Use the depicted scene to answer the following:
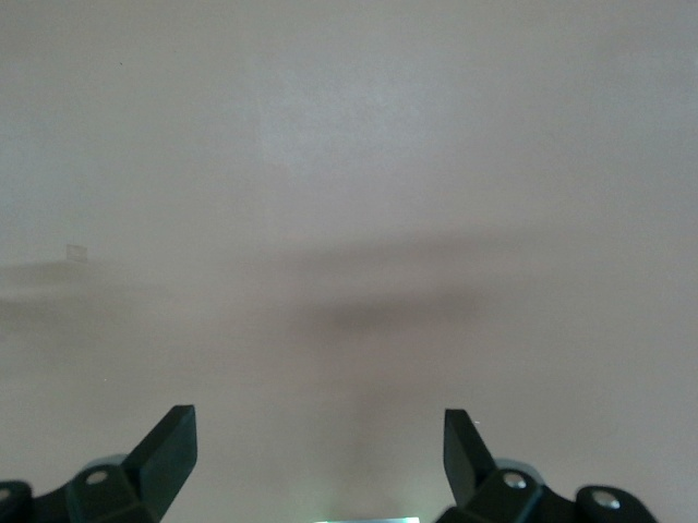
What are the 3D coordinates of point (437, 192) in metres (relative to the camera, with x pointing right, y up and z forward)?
(0.113, 0.094, 0.556)

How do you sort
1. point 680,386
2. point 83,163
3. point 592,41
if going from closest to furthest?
point 592,41
point 83,163
point 680,386

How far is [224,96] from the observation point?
539 millimetres

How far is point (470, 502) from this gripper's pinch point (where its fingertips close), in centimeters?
7.3

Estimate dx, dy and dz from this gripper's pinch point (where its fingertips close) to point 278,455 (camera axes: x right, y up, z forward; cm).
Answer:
(-10.2, -23.8, 48.5)

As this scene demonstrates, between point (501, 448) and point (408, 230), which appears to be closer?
point (408, 230)

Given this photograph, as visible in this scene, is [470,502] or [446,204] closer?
[470,502]

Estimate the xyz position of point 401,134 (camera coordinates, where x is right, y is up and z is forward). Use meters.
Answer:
(0.064, 0.166, 0.542)

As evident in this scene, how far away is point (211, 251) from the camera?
1.911ft

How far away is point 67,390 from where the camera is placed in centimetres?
63.4

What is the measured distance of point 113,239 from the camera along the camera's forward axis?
0.583m

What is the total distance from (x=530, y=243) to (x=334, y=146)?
292mm

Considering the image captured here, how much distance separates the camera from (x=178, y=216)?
0.574m

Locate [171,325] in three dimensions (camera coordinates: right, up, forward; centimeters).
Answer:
(-26.0, -9.0, 60.8)

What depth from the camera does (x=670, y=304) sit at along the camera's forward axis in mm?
579

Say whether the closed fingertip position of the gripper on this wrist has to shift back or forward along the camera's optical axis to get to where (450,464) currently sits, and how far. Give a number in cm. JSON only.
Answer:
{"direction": "back", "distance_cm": 2.8}

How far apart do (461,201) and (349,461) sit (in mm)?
425

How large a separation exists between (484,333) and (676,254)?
276mm

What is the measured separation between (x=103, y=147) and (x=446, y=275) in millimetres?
492

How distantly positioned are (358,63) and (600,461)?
2.202 ft

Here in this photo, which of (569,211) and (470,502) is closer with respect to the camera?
(470,502)

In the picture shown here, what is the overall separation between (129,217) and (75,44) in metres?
0.225

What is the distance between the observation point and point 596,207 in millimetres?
554

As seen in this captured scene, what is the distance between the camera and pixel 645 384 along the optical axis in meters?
0.604

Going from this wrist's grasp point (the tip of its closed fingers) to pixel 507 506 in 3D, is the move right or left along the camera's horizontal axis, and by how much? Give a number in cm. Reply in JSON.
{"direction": "right", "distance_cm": 4.7}

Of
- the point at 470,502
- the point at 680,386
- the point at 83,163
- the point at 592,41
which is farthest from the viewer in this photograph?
the point at 680,386

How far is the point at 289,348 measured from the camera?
2.000 ft
